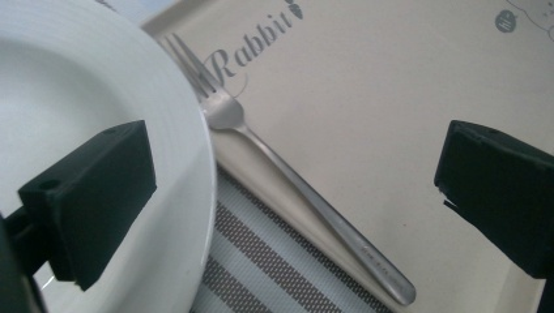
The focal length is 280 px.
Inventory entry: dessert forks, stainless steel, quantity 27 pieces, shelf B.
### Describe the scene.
A metal fork lies diagonally across the edge of a cream tray printed with the word "Rabbit". A white plate is on the left, and striped grey and white material shows beneath. Two dark gripper fingers reach in from the sides.

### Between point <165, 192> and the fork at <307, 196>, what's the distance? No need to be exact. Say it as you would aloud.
three inches

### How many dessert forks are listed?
The entry lists 27 pieces.

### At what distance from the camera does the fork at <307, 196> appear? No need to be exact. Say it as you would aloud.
six inches

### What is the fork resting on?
The fork is resting on a cream-coloured tray with grey printing.

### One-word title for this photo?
Tableware

